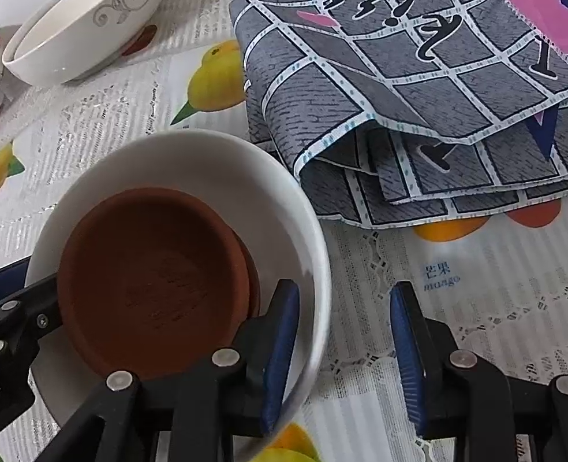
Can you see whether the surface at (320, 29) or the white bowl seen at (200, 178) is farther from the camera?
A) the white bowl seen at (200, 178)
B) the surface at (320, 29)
B)
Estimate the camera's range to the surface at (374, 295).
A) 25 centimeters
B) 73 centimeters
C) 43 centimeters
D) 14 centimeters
D)
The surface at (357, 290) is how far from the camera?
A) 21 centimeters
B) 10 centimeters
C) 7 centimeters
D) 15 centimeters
D)
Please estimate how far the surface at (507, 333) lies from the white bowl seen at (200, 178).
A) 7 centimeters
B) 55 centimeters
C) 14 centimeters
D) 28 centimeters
C)
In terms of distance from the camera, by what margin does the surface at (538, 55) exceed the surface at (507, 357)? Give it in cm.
2 centimeters
